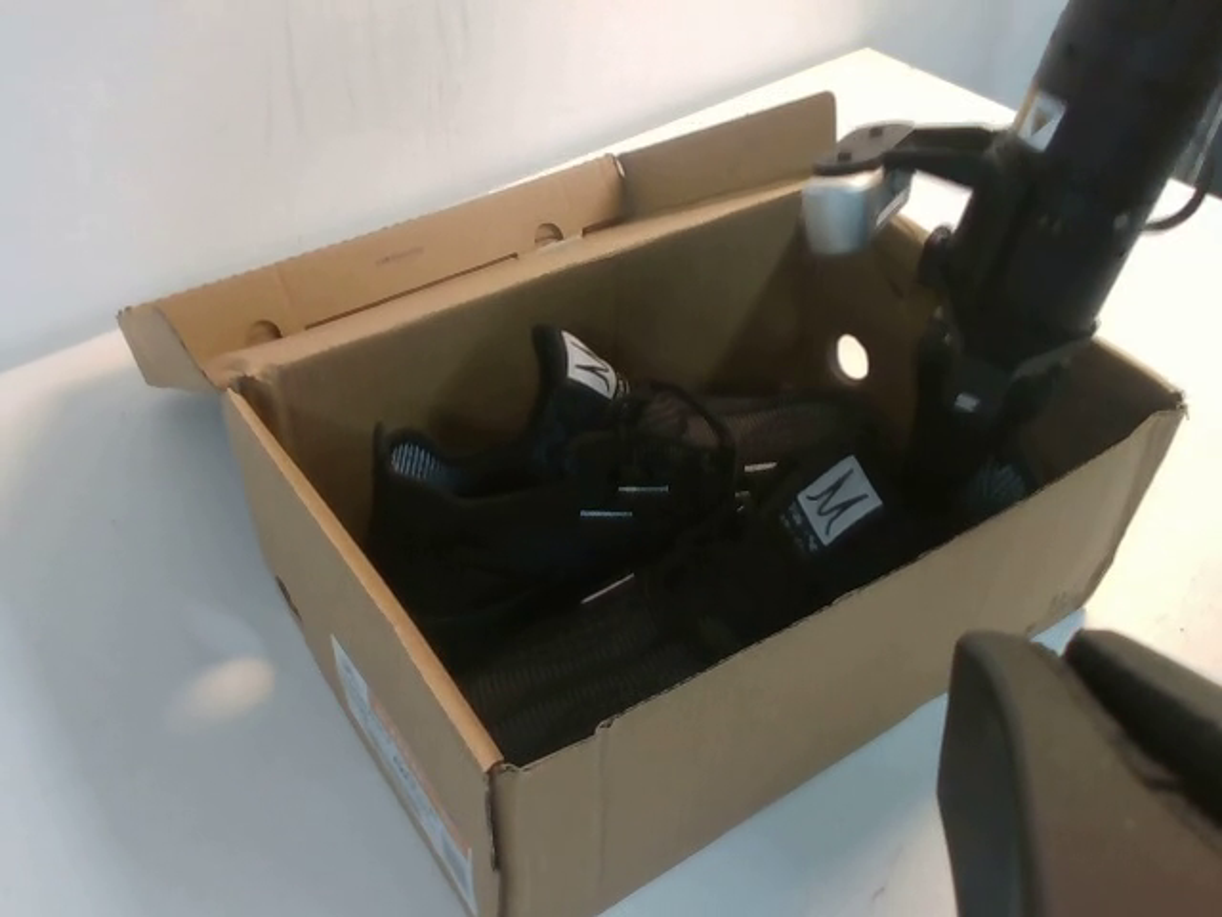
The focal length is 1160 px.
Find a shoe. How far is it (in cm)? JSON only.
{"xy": [489, 539], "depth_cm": 46.3}
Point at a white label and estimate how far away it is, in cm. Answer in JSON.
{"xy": [842, 497], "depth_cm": 48.2}
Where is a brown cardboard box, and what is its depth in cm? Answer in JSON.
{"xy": [663, 253], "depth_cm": 54.0}
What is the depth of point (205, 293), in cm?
60.6
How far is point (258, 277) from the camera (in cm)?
62.0
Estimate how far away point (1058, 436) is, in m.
0.516
